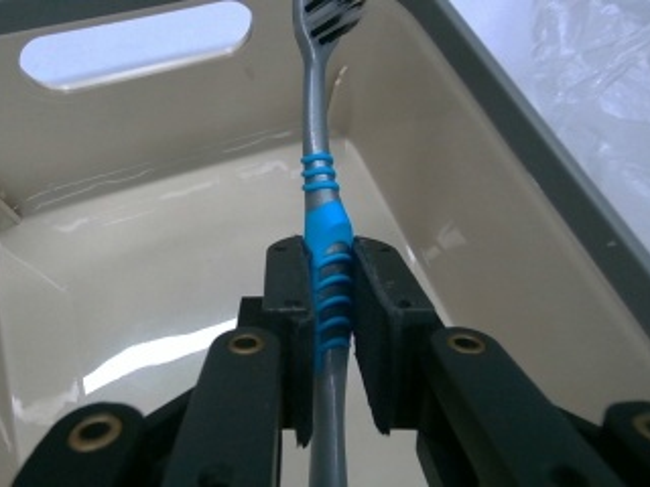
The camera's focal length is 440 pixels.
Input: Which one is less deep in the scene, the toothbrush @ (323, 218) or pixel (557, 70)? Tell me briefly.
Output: The toothbrush @ (323, 218), I think.
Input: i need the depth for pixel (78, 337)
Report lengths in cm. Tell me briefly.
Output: Its depth is about 16.9 cm.
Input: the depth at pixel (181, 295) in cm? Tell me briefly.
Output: 18.1 cm, roughly.
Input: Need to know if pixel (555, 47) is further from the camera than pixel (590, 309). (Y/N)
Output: Y.
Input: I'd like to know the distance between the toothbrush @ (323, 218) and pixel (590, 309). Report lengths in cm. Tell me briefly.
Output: About 8.7 cm, straight-line.
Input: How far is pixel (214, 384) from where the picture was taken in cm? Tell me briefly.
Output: Looks like 5.5 cm.
